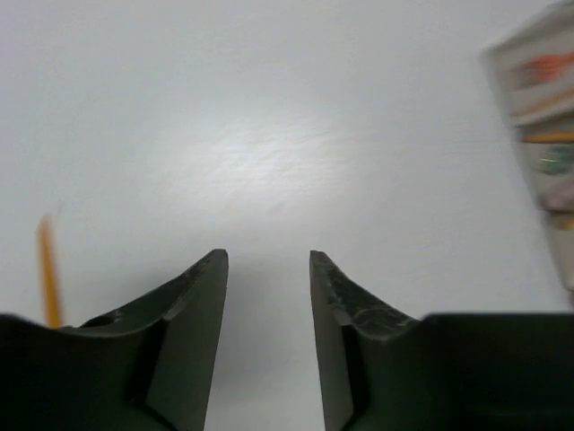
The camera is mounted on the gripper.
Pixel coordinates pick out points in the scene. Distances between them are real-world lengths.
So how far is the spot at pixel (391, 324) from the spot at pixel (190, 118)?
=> about 0.228 m
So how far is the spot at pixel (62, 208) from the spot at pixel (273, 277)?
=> about 0.159 m
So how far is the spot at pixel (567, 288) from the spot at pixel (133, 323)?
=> about 0.383 m
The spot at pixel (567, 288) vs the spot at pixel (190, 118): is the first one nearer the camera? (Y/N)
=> N
